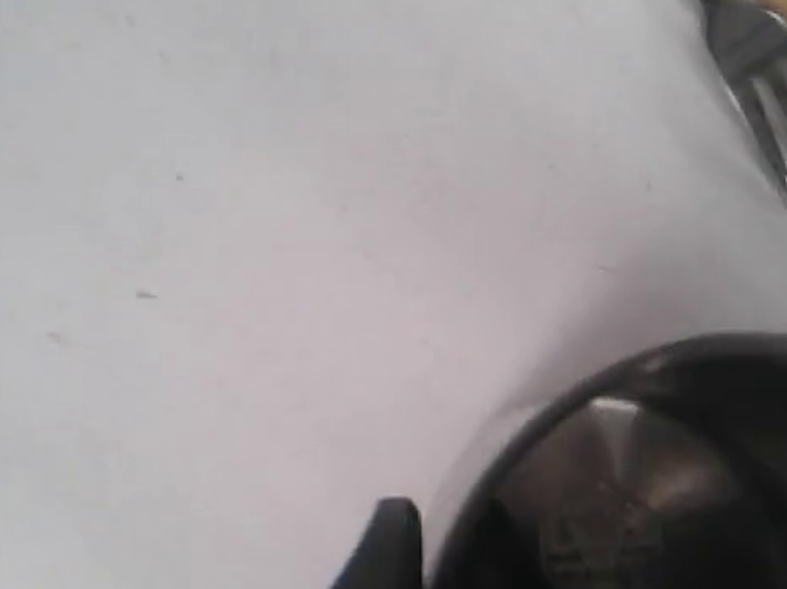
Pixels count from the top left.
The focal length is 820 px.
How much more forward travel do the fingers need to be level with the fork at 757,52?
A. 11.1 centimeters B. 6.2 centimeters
A
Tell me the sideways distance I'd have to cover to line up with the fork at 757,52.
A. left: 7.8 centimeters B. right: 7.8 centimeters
B
